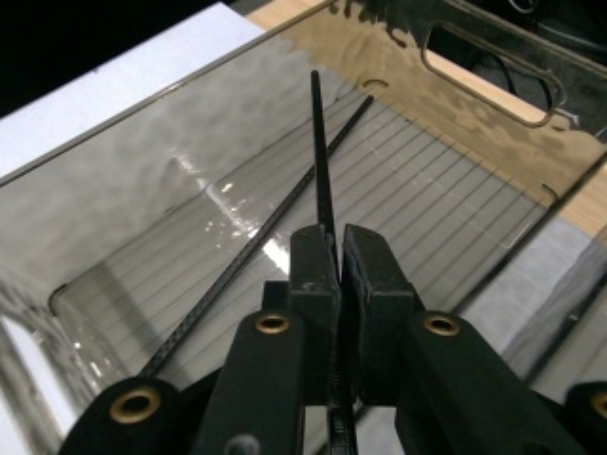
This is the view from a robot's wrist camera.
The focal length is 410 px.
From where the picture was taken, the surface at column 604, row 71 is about 0.189 meters away.
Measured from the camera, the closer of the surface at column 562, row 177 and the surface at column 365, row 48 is the surface at column 562, row 177.
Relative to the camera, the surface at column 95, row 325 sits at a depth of 0.206 meters.
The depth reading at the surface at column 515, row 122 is 0.241 meters.
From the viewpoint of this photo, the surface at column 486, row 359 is 0.063 meters away.
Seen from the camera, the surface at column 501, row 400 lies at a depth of 0.054 meters.
